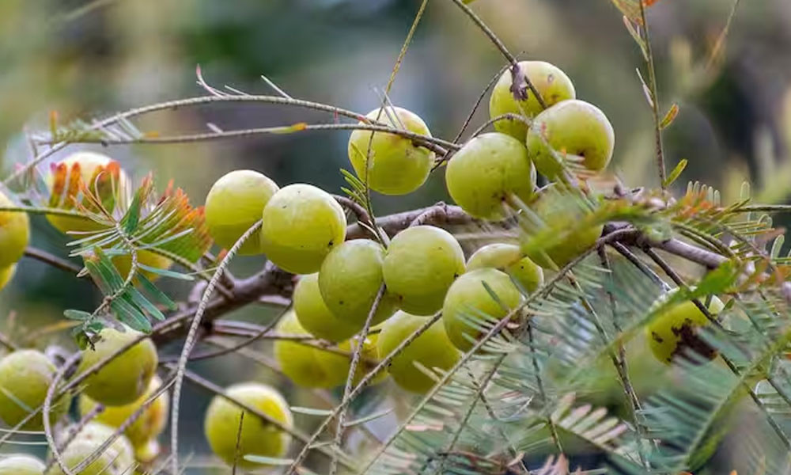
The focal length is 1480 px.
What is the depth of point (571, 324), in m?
0.441
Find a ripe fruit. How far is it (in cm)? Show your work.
Location: (490, 175)
Opposite edges: (452, 196), (527, 153)
Apparent size = sqrt((527 - 452)^2 + (196 - 153)^2) = 86 px
Actual size ≈ 2.9 cm
Distance = focal length * actual size / apparent size = 1480 * 2.9 / 86 = 49.9 cm
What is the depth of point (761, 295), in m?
0.444
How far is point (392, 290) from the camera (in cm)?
50.7
